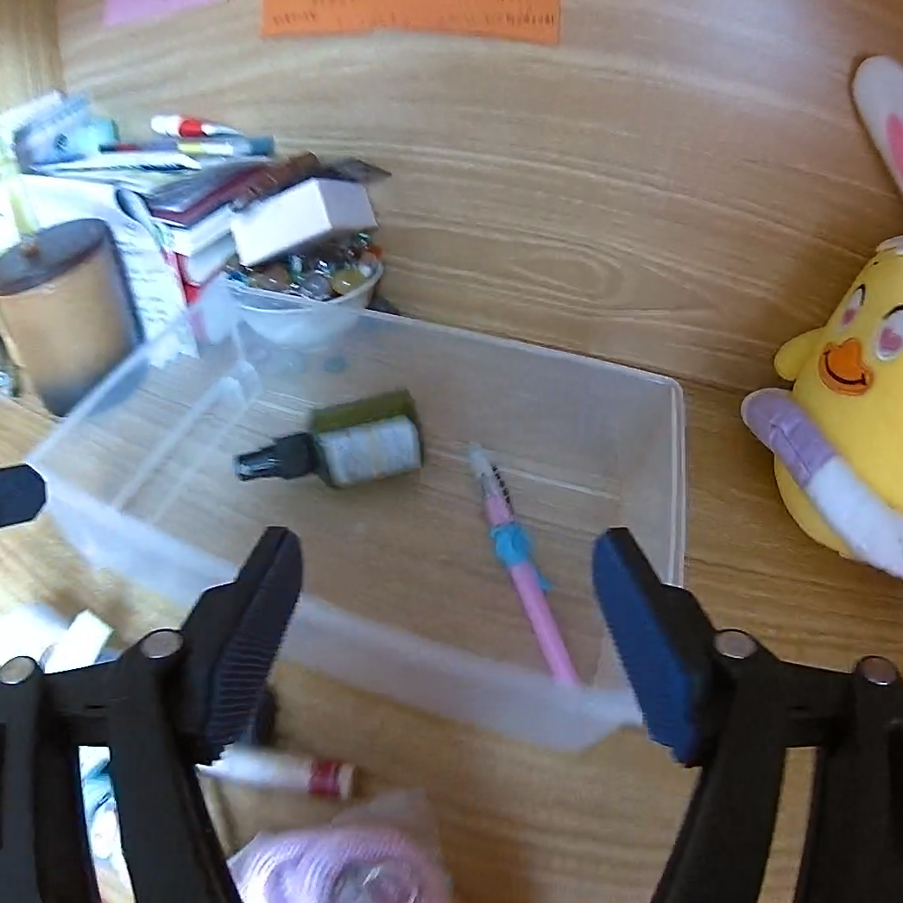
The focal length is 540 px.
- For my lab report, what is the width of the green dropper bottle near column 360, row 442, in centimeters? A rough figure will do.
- 4 cm.
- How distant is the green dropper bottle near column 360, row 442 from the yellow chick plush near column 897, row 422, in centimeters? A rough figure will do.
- 26 cm.
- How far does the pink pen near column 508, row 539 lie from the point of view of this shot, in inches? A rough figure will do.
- 9 in.
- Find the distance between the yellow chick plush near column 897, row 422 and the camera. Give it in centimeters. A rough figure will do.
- 17 cm.
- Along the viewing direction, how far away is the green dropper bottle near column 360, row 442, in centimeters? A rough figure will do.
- 25 cm.
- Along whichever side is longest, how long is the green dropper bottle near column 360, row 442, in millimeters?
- 95 mm.
